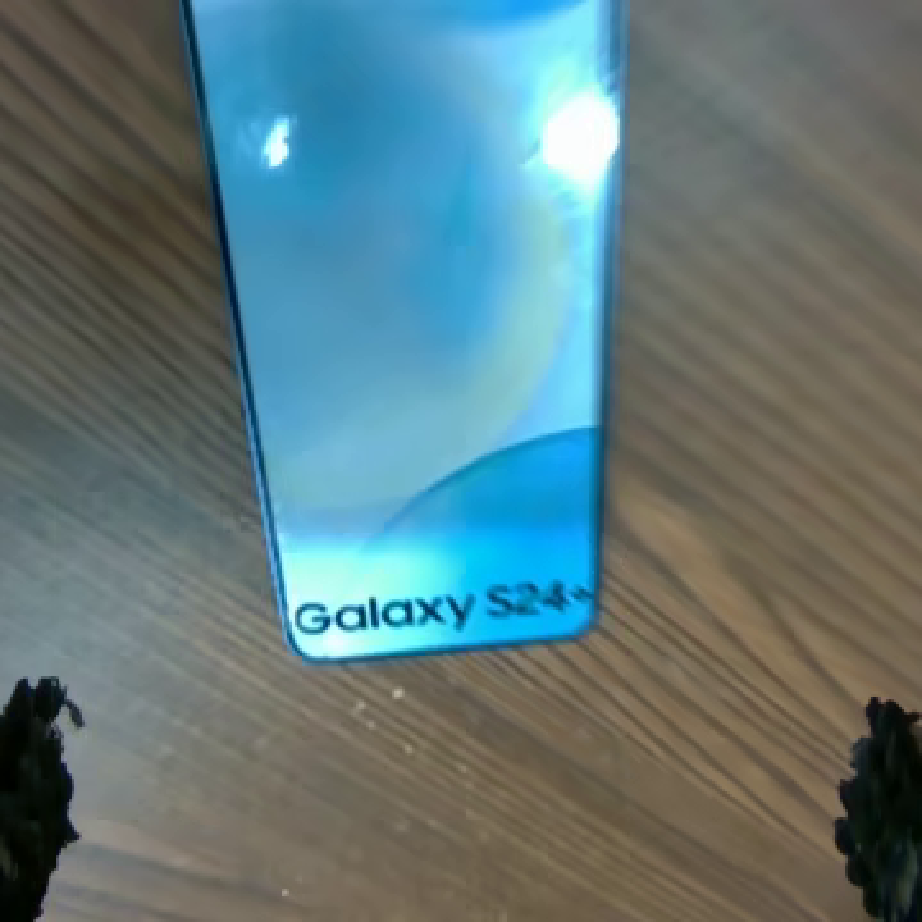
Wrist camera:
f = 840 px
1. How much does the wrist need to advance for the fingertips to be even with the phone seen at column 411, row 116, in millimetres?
92
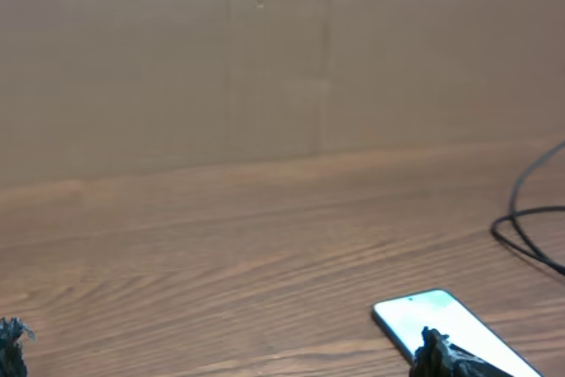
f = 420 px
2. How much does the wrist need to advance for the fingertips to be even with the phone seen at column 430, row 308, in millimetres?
203
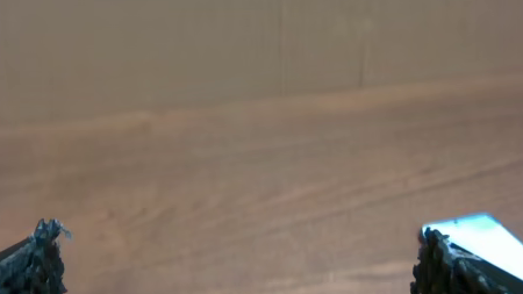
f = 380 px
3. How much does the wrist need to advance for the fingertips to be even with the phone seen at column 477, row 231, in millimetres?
189
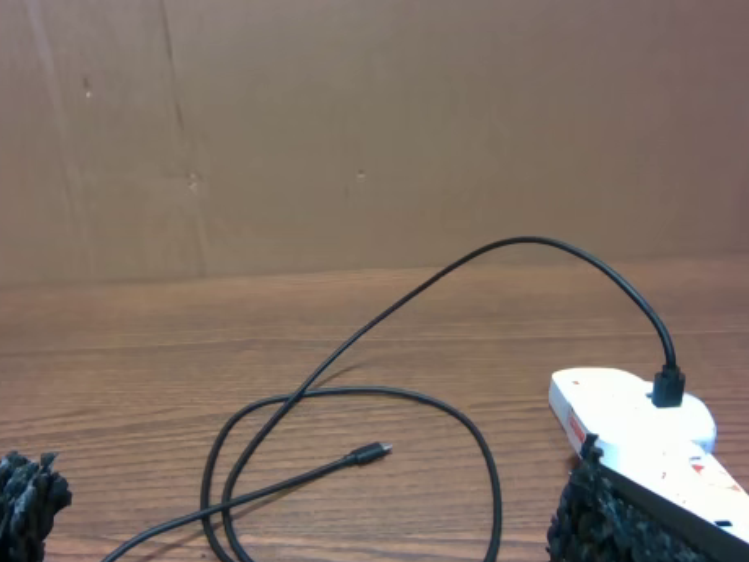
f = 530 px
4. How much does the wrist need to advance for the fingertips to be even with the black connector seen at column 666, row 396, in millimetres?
164
